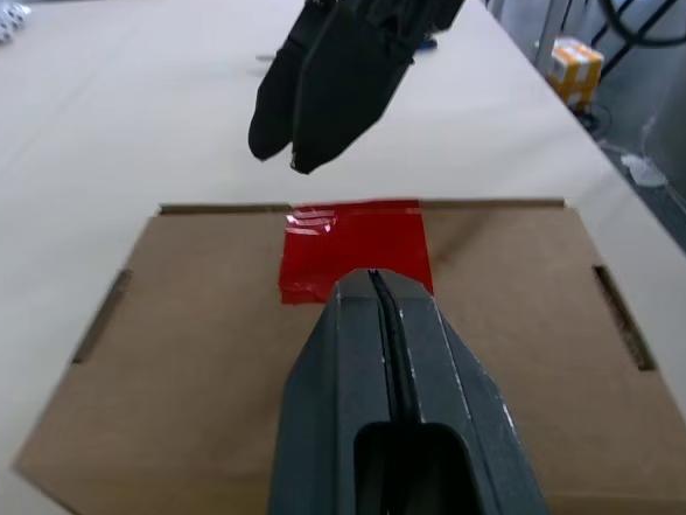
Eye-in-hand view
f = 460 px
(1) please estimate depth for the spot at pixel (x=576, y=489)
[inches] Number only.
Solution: 3.5
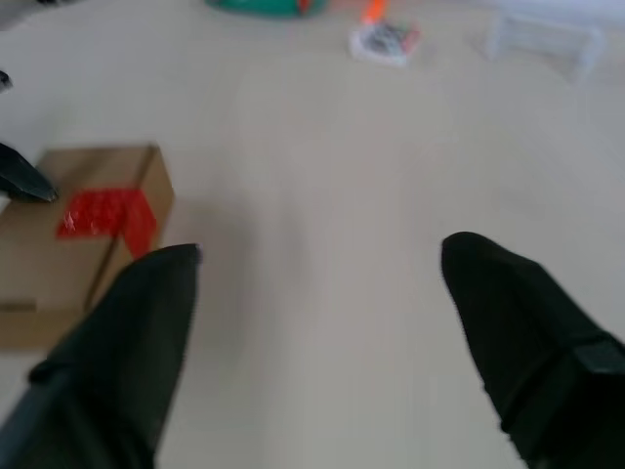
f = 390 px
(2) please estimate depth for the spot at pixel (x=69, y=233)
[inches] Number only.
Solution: 9.8
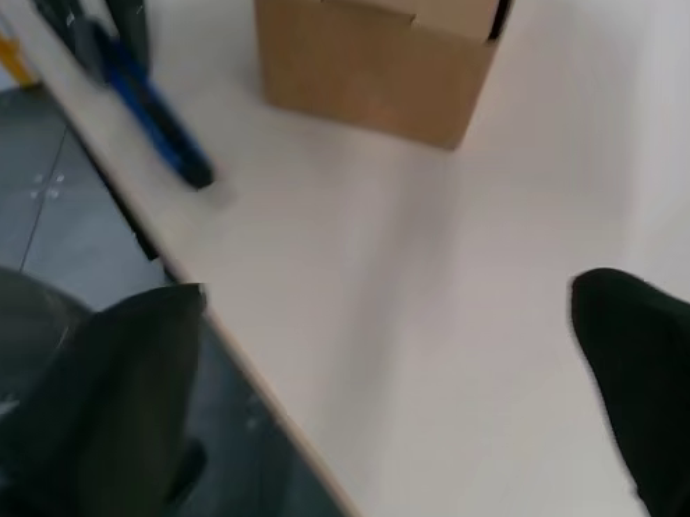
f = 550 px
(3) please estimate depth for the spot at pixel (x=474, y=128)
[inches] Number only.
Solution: 10.6
